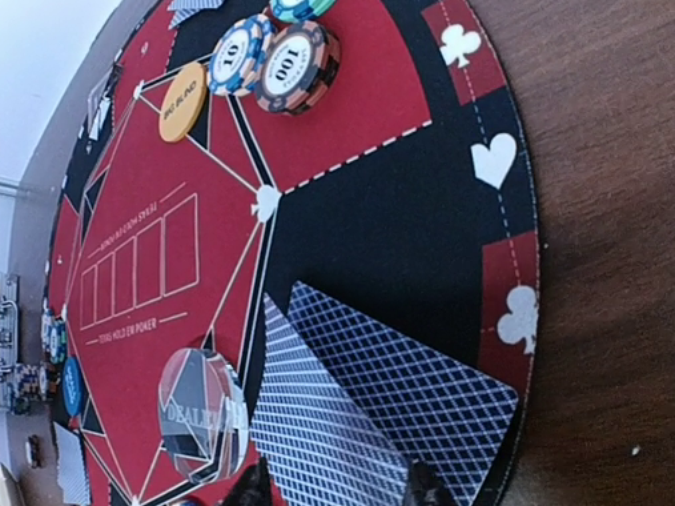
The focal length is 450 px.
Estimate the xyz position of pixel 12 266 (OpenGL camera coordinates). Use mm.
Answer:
(-557, -28, -638)

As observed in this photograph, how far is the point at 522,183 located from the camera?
108 mm

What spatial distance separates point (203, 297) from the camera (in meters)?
0.197

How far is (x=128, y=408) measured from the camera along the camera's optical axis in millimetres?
239

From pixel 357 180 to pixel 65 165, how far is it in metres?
0.434

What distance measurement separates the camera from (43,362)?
360 millimetres

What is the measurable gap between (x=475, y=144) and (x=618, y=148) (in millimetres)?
40

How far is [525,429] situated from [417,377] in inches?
1.27

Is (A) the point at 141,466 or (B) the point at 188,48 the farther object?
(B) the point at 188,48

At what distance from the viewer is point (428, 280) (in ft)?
0.408

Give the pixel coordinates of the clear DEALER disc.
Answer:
[201, 416]

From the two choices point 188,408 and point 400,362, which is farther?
point 188,408

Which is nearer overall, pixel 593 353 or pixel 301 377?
pixel 593 353

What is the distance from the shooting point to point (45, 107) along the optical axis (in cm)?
59.6

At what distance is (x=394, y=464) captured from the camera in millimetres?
110

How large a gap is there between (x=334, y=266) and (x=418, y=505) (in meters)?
0.085

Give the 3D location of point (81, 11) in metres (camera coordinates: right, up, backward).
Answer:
(-0.323, 0.304, -0.451)

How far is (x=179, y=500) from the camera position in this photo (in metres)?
0.194
